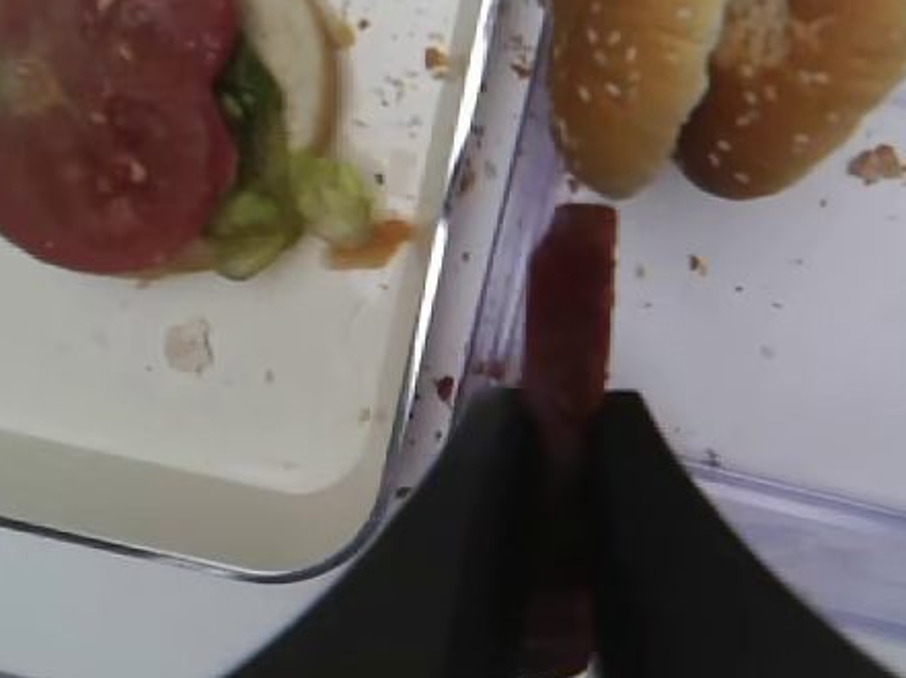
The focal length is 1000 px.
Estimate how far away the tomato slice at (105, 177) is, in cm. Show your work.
Actual size: about 3.9 cm
Endpoints: (95, 106), (120, 273)
Apparent size = sqrt((120 - 95)^2 + (273 - 106)^2) = 169 px
Distance from the camera = focal length * actual size / apparent size = 1000 * 3.9 / 169 = 23.1 cm
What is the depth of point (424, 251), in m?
0.245
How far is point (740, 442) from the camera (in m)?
0.254
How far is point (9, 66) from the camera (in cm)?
21.2
